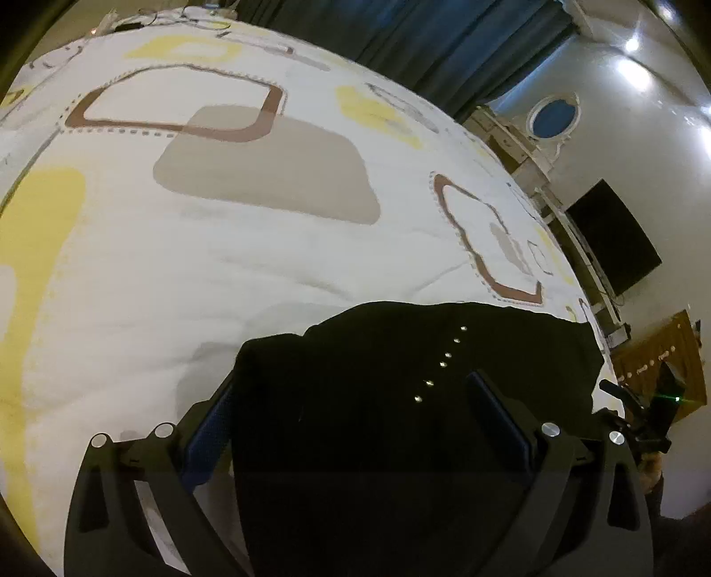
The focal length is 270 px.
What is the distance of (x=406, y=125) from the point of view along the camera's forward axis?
51.5 cm

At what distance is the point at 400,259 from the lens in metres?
0.221

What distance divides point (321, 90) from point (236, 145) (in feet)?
1.029

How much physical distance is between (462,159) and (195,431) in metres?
0.787

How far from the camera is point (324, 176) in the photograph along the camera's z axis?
228mm

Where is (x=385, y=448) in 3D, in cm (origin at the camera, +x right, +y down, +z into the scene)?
(1.4, 7.4, 11.8)

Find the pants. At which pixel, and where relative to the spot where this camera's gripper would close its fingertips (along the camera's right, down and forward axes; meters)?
(400,377), offset (0.024, 0.010, 0.015)

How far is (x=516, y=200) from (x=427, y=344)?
0.918 m

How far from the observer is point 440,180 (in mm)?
404

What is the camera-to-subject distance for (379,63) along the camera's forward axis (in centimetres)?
192.7

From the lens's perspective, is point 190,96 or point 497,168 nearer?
point 190,96

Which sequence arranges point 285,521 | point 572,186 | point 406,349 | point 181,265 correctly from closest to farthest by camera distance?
point 285,521 < point 181,265 < point 406,349 < point 572,186

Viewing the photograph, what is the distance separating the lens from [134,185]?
0.120 meters

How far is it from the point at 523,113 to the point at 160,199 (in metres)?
3.505

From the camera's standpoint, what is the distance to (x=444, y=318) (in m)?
0.193

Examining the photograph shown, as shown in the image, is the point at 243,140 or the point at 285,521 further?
the point at 243,140

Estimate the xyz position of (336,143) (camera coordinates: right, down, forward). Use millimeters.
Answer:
(-24, -177, 280)

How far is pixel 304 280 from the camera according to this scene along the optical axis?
158 mm
